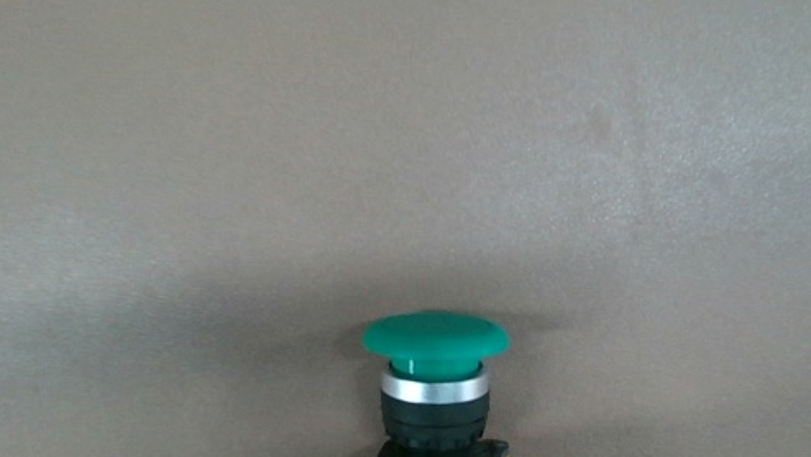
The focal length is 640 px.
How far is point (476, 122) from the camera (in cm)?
18.3
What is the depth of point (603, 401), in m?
0.189
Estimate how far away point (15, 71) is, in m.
0.183
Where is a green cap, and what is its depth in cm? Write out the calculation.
Pixel: (429, 344)
Edges: (366, 346), (506, 346)
Apparent size = 506 - 366 = 140 px
Physical size ~ 3.6 cm
Depth = focal length * physical size / apparent size = 640 * 3.6 / 140 = 16.5 cm
